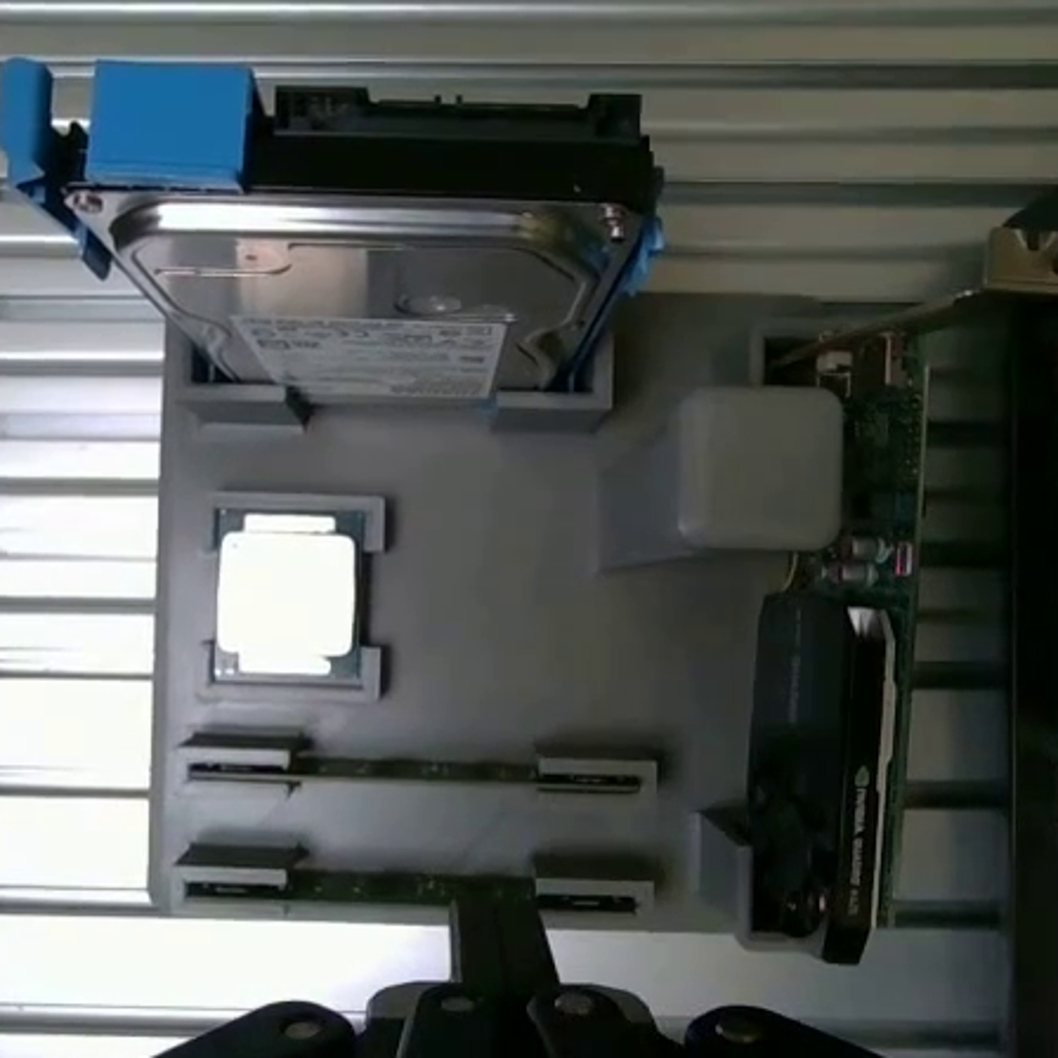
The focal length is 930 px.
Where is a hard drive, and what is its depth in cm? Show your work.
Pixel: (345, 246)
Opposite edges: (58, 220), (644, 262)
Apparent span = sqrt((644 - 58)^2 + (262 - 220)^2) = 588 px
Actual span ≈ 10.9 cm
Distance = focal length * actual span / apparent span = 930 * 10.9 / 588 = 17.2 cm
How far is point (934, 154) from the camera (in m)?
0.311
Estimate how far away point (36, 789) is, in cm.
31.3
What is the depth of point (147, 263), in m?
0.176
